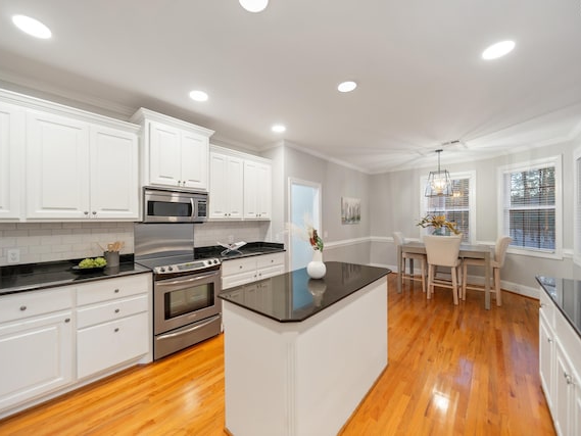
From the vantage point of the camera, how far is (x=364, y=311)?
189cm

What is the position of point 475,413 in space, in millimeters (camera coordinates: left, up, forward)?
(-1329, -1411, 1790)

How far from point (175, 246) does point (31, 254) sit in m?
1.27

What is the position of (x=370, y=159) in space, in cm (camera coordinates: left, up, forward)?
(-170, 126, 523)

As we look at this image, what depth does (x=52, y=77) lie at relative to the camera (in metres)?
2.01

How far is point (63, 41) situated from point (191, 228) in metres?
2.10

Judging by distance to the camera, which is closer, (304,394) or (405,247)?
(304,394)

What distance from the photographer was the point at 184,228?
3073 millimetres

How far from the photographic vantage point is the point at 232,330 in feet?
4.88

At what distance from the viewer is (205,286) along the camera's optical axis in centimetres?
269

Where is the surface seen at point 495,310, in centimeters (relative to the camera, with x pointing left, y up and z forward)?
(-307, -140, 374)

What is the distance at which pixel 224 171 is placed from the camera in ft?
10.8

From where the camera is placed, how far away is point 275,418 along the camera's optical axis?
1275 millimetres

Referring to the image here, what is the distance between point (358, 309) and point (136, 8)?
2.47 meters

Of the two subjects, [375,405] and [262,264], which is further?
[262,264]

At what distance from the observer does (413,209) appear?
5877 millimetres

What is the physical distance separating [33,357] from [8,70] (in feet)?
7.71

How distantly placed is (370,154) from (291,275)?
11.8 feet

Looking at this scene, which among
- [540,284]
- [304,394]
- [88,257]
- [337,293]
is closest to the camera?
[304,394]

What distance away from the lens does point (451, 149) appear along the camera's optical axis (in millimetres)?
4512

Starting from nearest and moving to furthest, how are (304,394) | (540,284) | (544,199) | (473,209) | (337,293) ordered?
(304,394) → (337,293) → (540,284) → (544,199) → (473,209)

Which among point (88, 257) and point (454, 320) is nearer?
point (88, 257)

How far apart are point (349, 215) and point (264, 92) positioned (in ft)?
12.4
